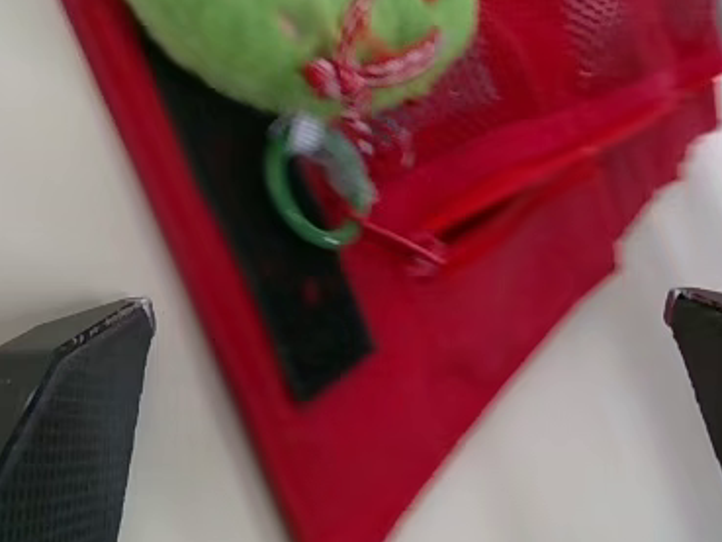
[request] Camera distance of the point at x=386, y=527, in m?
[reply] 0.126 meters
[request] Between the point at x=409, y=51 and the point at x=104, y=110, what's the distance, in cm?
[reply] 5.0 centimeters
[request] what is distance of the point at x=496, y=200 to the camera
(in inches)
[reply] 6.9 inches
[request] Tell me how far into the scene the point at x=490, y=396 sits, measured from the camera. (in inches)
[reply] 6.4 inches
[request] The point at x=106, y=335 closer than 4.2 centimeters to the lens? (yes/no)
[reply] no
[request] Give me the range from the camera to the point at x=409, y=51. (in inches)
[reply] 4.9 inches
